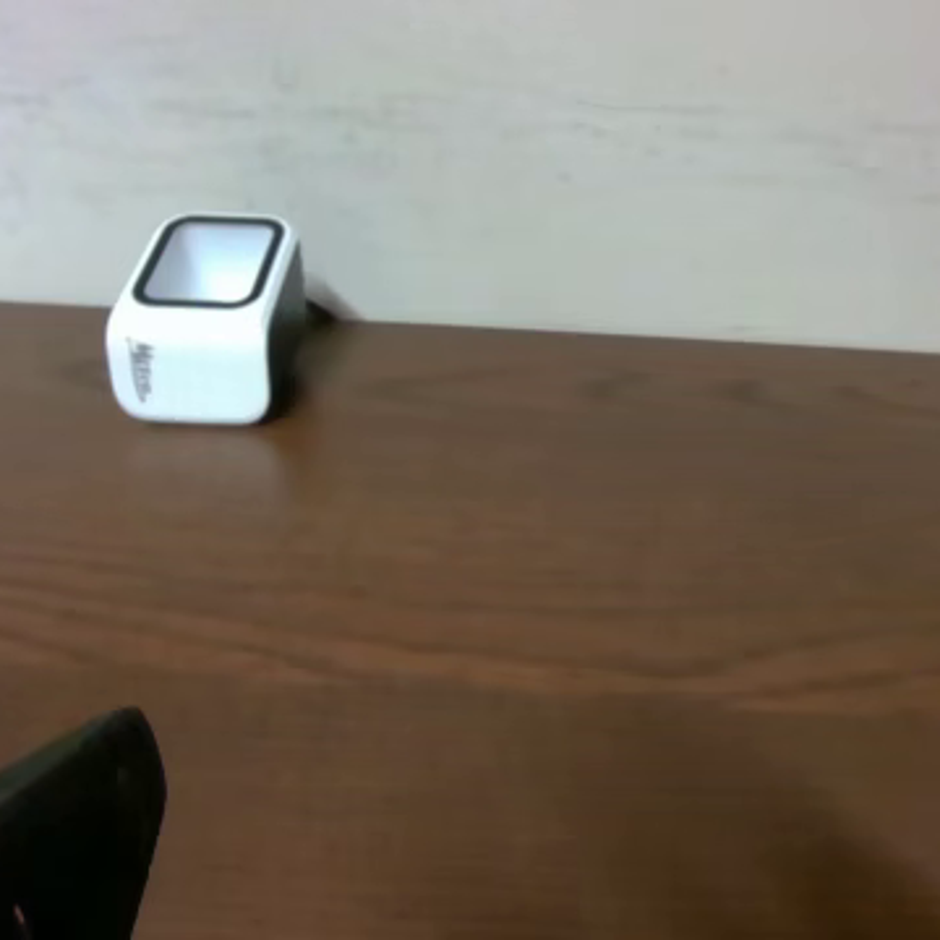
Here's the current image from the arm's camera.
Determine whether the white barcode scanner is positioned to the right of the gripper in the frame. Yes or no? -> no
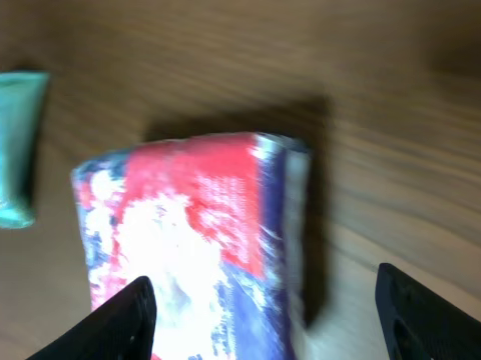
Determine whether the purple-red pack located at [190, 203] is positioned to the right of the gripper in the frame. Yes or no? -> no
